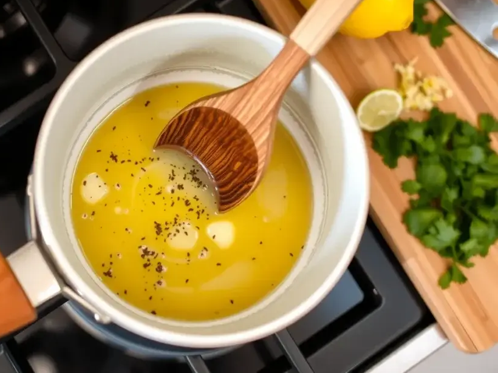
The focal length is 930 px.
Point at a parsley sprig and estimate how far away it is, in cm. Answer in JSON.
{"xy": [427, 26], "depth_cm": 66.4}
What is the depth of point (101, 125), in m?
0.607
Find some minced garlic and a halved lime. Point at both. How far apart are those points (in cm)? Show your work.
Minced garlic: pixel (421, 88), depth ≈ 66.0 cm
Halved lime: pixel (379, 110), depth ≈ 64.3 cm
Gap across the image ≈ 3.7 cm
Depth gap = 66.0 - 64.3 = 1.7 cm
Straight-line distance = sqrt(gap across the image^2 + depth gap^2) = sqrt(3.7^2 + 1.7^2) = 4.1 cm
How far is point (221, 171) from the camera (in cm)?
59.4
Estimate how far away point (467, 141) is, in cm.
65.0
